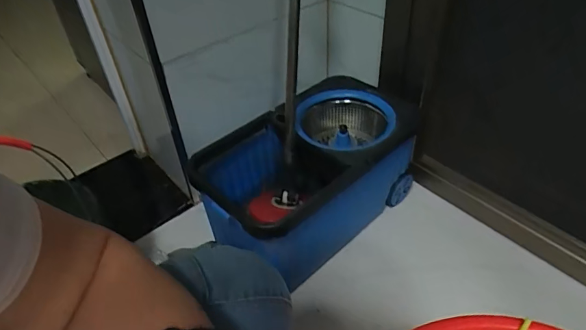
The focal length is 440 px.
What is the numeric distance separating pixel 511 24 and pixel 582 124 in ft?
0.922

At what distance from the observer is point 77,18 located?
1095 millimetres

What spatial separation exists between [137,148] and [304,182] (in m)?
0.413

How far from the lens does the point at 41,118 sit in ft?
3.786

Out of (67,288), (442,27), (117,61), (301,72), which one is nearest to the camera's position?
(67,288)

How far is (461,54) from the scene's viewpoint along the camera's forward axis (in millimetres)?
824

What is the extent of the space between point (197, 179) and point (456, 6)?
0.536 m

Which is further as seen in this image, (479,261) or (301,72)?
(301,72)

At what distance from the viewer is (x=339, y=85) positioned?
88.0 cm

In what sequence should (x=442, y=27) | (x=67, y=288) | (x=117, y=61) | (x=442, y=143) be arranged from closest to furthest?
(x=67, y=288) < (x=442, y=27) < (x=117, y=61) < (x=442, y=143)

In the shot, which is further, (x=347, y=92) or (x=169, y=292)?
(x=347, y=92)

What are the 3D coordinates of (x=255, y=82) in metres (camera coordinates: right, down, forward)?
(-0.076, -0.165, 0.869)

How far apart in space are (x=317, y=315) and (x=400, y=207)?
310mm

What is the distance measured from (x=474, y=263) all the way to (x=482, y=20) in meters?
0.489

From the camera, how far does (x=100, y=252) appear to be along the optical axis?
12.05 inches

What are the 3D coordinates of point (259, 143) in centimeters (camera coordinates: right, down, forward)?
(-6.7, -4.3, 85.8)

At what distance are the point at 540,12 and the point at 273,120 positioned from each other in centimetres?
53.6

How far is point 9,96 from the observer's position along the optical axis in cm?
117.8

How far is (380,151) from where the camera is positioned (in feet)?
2.711

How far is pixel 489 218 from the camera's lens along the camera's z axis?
3.142 feet

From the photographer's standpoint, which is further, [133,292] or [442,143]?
[442,143]

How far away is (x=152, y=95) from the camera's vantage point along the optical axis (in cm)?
82.9

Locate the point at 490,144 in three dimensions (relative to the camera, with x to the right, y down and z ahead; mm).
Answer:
(427, -45, 942)
